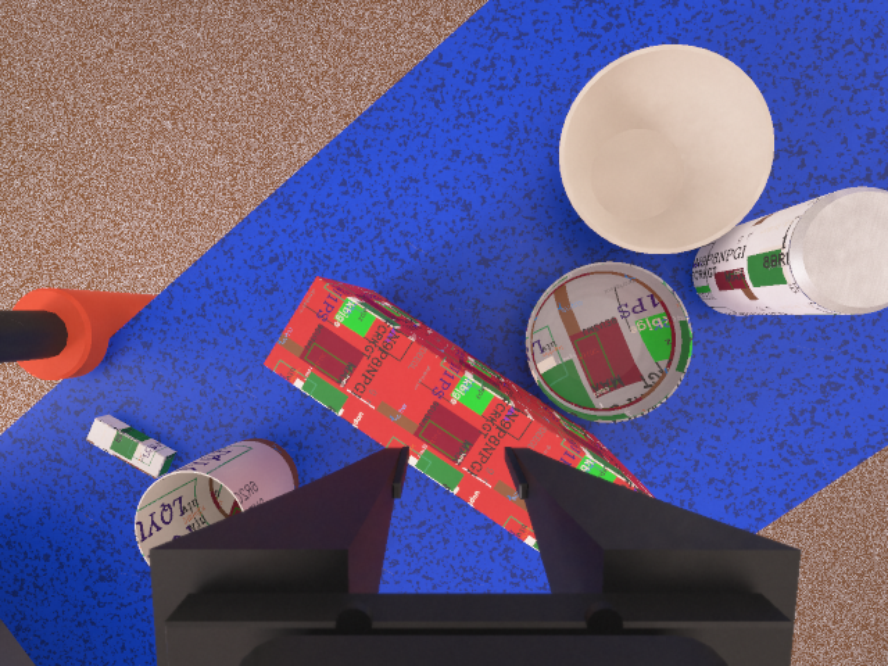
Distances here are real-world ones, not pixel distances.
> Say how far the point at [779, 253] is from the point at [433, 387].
22.6 centimeters.
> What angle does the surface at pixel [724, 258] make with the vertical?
0 degrees.
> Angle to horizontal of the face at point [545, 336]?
29 degrees.
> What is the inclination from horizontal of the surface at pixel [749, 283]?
90 degrees.
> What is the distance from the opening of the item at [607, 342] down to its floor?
3.0 centimeters.
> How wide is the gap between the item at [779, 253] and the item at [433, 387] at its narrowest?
14.8 centimeters.
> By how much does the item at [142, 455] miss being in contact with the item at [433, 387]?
19.6 centimeters.
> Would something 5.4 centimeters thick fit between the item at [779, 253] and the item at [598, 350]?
No.
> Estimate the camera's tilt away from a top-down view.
5 degrees.
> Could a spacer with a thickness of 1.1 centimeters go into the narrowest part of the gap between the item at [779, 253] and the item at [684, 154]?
No.
